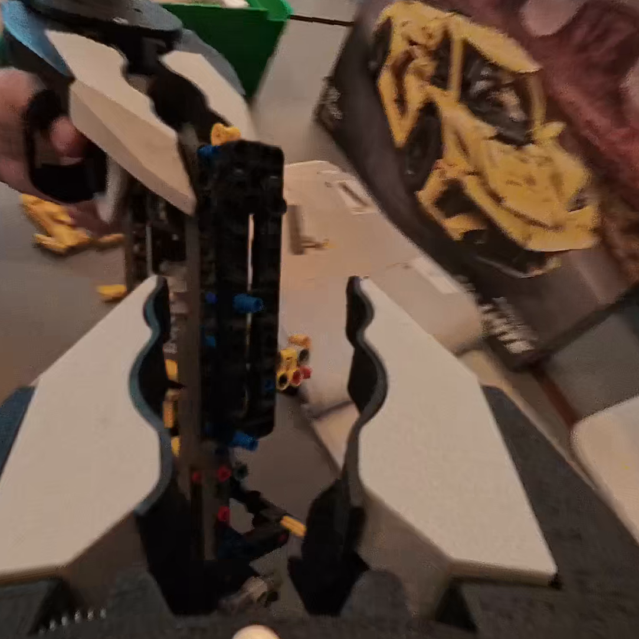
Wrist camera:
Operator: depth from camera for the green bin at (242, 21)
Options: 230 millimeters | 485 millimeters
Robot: 485 millimeters
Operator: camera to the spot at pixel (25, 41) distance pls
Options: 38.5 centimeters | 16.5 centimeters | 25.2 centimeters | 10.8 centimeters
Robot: 16.5 centimeters
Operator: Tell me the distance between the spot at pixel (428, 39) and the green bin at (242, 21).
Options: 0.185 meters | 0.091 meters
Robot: 0.185 meters
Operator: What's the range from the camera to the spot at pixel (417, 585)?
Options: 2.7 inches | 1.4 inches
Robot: 2.7 inches
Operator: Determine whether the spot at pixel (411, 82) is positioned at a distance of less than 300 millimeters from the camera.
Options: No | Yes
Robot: No
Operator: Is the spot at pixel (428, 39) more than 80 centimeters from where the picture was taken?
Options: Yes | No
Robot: No
